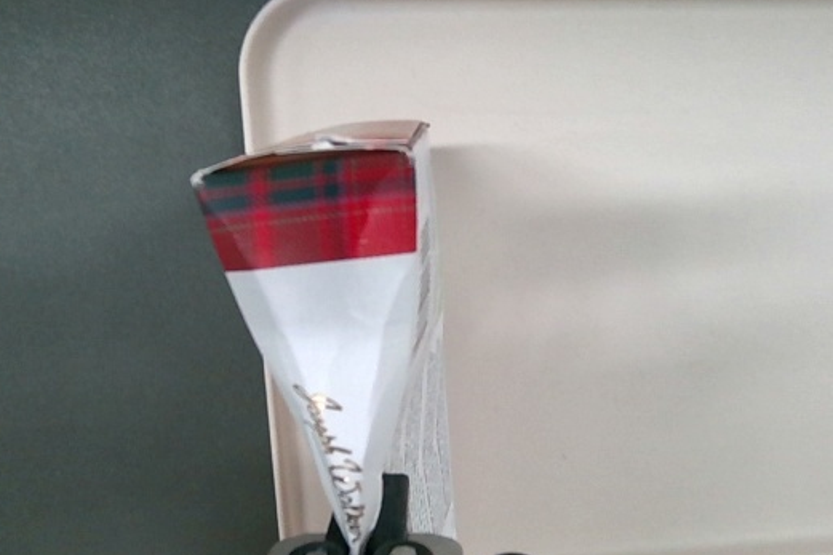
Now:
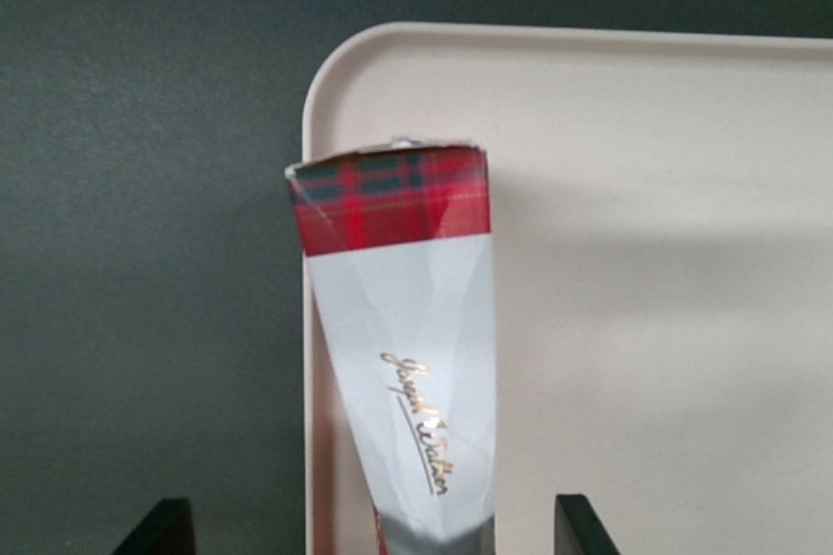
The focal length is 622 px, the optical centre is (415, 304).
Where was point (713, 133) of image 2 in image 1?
[604, 67]
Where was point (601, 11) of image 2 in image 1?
out of view
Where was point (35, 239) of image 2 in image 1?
[5, 196]
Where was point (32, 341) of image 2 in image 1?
[11, 290]
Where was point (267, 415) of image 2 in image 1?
[230, 343]
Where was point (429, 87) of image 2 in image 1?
[351, 38]
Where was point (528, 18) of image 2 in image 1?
out of view
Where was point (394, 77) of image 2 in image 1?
[319, 31]
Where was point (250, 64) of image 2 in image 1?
[188, 26]
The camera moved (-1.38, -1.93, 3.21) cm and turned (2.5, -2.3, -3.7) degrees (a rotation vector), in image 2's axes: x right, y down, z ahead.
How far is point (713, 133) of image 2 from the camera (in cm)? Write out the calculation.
Match in image 1: (604, 67)
Lens distortion: small
With the camera's turn undone = (604, 67) rotated by (-2.5, 2.3, 3.7) degrees = (643, 108)
Disparity in x = 643 − 713 = -70 px
Pixels from centre = 643 − 415 = 228 px
Depth = (focal length × move right − pixels from centre × move ahead) ÷ disparity = (622 × (-1.38) − 228 × 3.21) ÷ (-70) = (-858.36 − 731.88) ÷ (-70) = -1590.24 ÷ (-70) = 22.7 cm
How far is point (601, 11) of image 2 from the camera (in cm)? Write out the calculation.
Match in image 1: out of view, so can't triangulate
Depth by eye ≈ 21.5 cm
